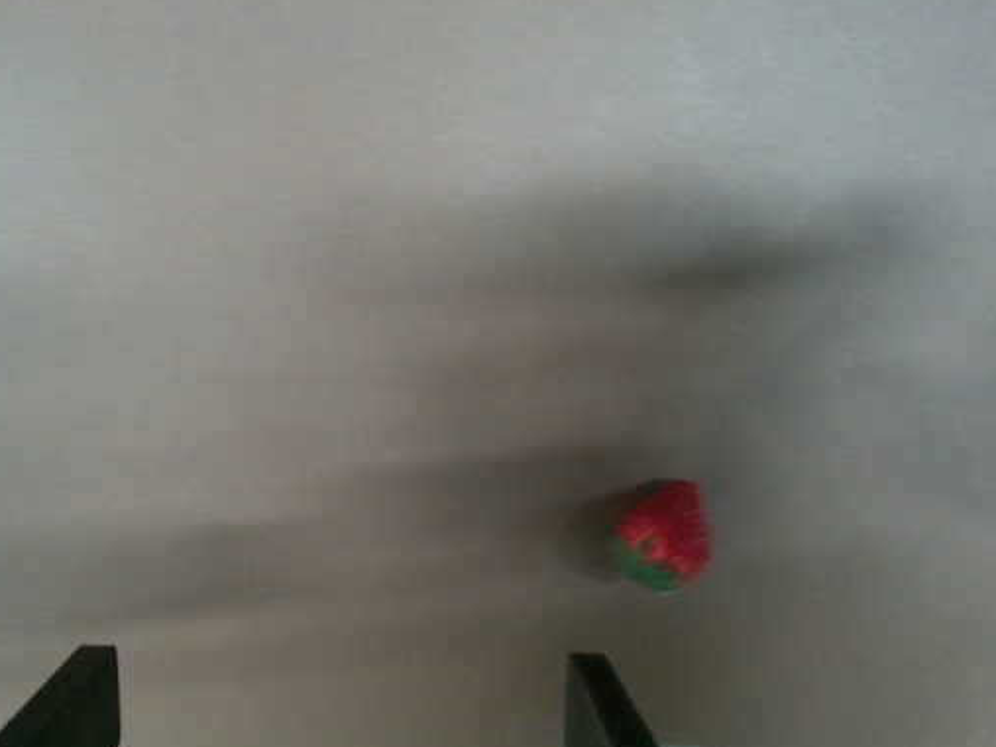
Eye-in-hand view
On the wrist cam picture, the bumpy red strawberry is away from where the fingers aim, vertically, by 0.9 cm up.
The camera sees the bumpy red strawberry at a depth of 24.3 cm.
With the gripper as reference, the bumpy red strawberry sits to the right.
